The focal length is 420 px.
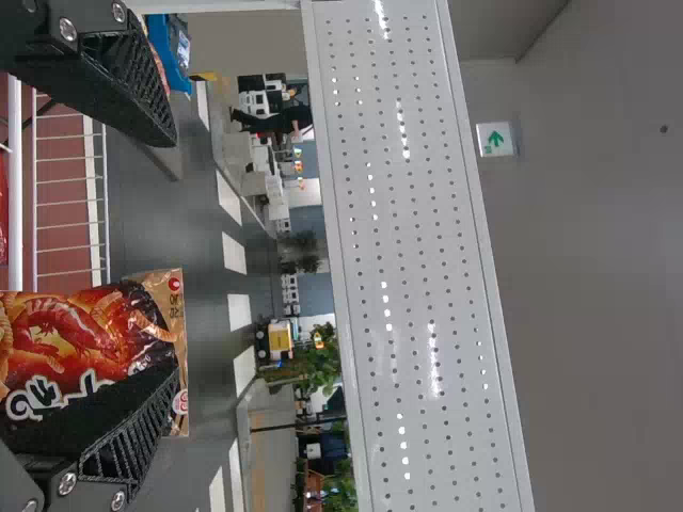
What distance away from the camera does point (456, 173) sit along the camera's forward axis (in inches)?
19.99

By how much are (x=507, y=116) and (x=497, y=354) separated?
2.42 metres

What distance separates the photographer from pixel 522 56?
2.47 meters

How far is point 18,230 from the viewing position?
0.47 m

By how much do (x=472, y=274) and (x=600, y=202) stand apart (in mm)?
1748

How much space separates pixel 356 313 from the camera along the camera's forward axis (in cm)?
47.2

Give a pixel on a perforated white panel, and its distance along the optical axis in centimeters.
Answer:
(416, 257), 48.7 centimeters

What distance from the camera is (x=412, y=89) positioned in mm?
519

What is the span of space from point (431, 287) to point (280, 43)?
2121mm

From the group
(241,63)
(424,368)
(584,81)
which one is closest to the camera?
(424,368)

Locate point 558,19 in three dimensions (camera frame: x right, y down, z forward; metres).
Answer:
(1.093, -1.209, 2.145)

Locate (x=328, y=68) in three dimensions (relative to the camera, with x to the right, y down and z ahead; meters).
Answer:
(-0.022, -0.227, 0.514)

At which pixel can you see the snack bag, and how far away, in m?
(86, 332), 0.380 m

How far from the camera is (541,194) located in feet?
7.56

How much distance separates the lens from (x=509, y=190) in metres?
2.58

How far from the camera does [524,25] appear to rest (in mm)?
2216

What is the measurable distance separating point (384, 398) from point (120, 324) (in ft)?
0.91

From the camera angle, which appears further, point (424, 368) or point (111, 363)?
point (424, 368)

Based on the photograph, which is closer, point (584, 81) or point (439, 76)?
point (439, 76)
